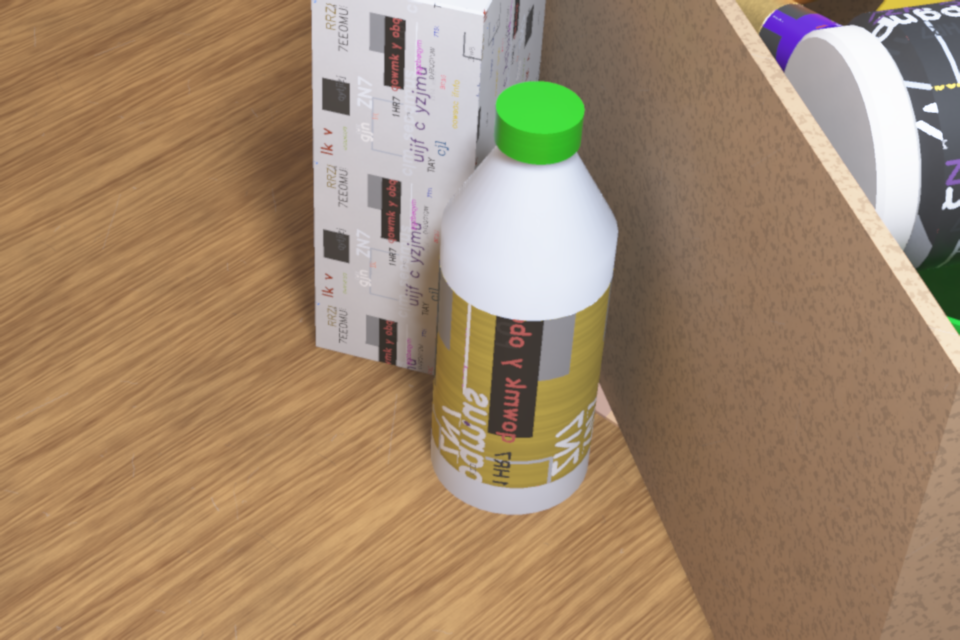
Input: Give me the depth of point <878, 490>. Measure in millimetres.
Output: 527
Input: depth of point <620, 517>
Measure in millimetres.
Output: 725
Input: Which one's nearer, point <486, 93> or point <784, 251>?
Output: point <784, 251>
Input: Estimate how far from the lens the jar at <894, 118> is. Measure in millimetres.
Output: 575
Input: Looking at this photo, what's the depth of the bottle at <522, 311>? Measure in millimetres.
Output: 652
